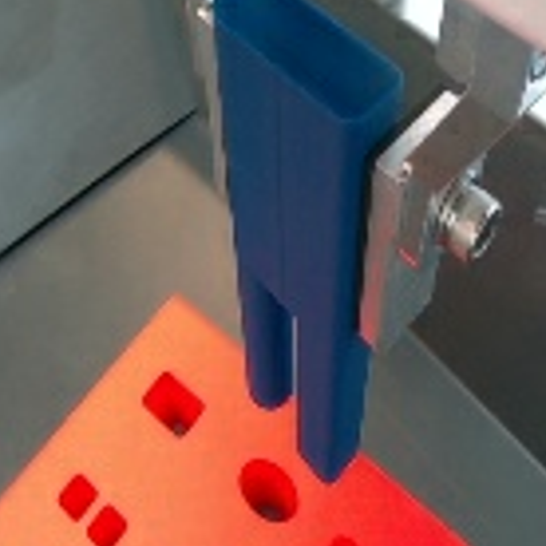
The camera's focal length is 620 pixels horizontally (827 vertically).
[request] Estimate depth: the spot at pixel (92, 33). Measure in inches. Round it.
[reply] 22 in
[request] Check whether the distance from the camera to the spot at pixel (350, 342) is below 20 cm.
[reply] Yep
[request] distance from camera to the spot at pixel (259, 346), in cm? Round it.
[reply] 18 cm
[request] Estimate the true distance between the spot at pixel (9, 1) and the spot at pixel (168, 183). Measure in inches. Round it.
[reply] 7 in
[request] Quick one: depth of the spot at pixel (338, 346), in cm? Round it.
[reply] 15 cm
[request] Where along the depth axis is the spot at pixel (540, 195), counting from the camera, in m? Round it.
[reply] 0.37 m
